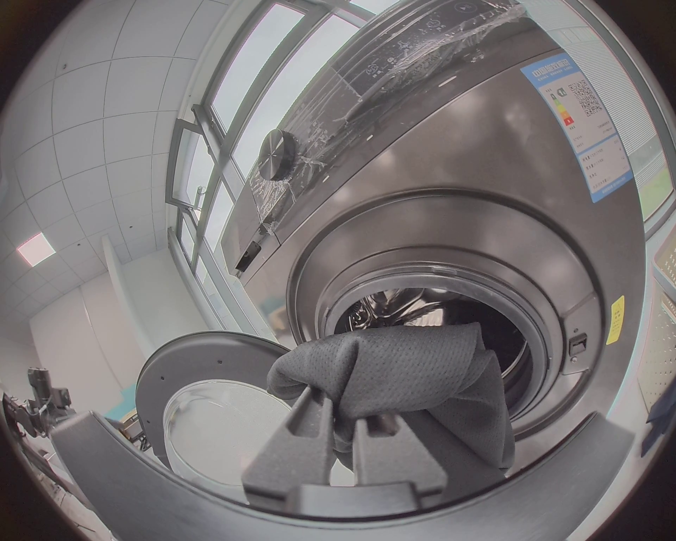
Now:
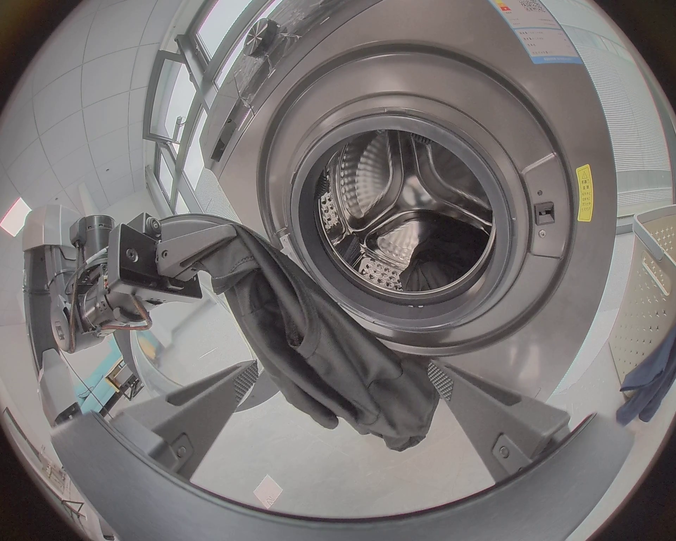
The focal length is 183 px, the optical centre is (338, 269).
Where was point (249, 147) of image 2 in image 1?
[276, 272]
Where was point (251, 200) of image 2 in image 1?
[280, 316]
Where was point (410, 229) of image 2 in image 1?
[437, 315]
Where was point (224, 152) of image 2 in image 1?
[249, 266]
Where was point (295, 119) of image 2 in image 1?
[326, 258]
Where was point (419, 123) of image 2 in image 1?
[464, 284]
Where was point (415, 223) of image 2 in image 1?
[442, 310]
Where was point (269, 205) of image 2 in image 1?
[300, 324]
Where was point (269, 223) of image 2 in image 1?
[300, 338]
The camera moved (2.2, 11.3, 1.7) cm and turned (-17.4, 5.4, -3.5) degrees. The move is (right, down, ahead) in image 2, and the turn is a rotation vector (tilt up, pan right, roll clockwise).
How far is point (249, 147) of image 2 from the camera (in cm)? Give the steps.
Match in image 1: (276, 272)
Lens distortion: too large to triangulate
Estimated depth ≈ 24.6 cm
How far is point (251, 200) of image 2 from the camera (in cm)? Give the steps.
Match in image 1: (280, 316)
Lens distortion: too large to triangulate
Estimated depth ≈ 32.4 cm
